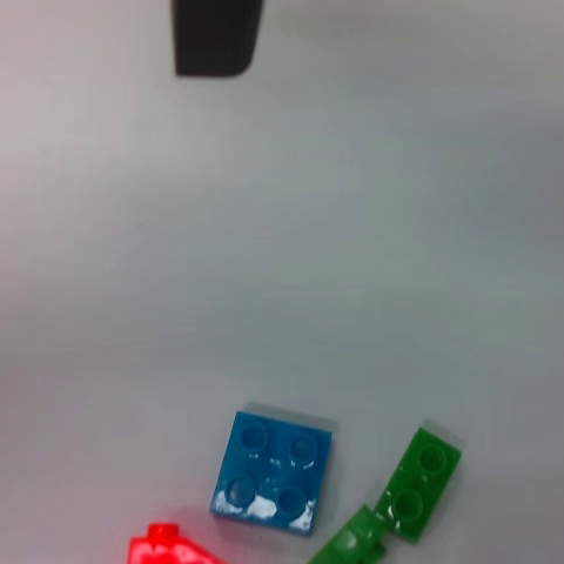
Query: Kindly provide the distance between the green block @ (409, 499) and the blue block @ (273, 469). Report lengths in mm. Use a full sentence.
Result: The blue block @ (273, 469) lies at a distance from the green block @ (409, 499) of about 42 mm.
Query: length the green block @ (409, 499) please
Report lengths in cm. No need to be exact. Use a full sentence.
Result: End to end, the green block @ (409, 499) spans about 3 cm.
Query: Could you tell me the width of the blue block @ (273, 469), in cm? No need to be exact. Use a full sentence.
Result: Measured across, the blue block @ (273, 469) comes to 3 cm.
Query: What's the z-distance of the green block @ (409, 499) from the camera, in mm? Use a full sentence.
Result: The camera sees the green block @ (409, 499) at a depth of 215 mm.
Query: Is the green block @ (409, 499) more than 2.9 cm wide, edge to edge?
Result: No.
